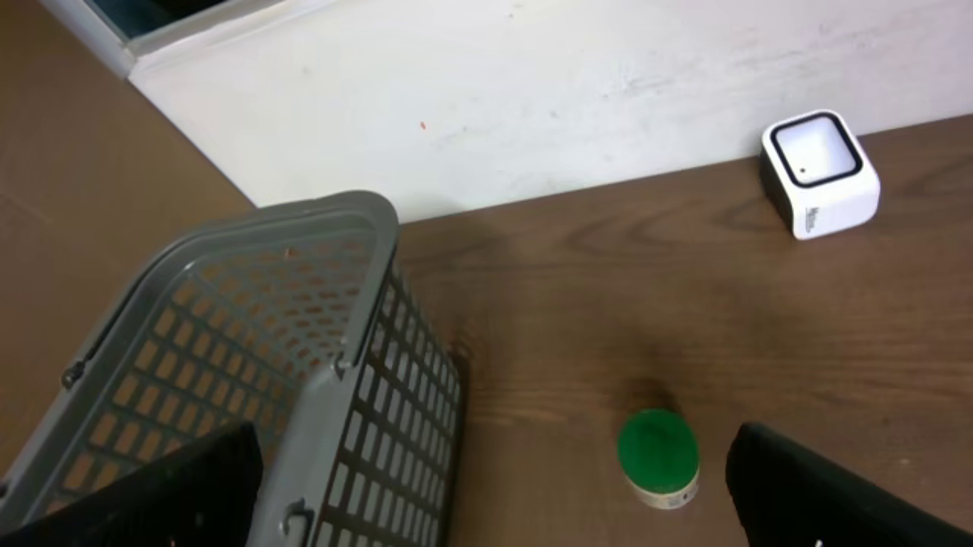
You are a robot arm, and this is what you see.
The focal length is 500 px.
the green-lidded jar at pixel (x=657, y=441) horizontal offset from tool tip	14.2 cm right
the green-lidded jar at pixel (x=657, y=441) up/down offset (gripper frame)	23.8 cm down
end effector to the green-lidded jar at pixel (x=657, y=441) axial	24.1 cm
